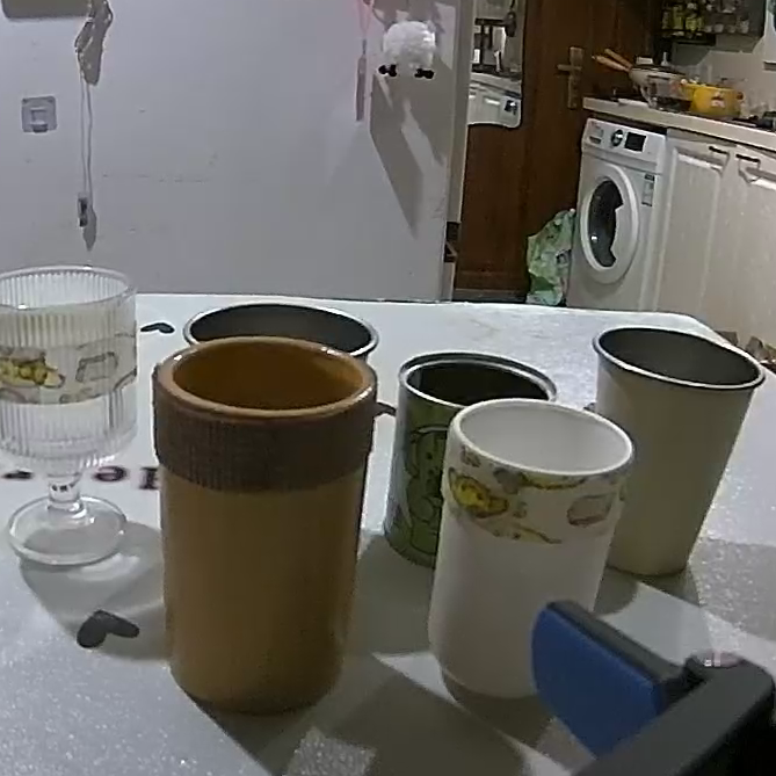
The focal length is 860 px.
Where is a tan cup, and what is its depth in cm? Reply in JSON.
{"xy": [258, 425], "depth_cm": 25.3}
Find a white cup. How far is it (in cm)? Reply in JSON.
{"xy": [535, 478], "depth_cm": 25.7}
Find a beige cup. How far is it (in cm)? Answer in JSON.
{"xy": [671, 389], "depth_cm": 33.5}
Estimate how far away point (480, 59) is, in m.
3.29
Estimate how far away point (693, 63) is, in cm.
302.1
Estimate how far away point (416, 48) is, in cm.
123.6
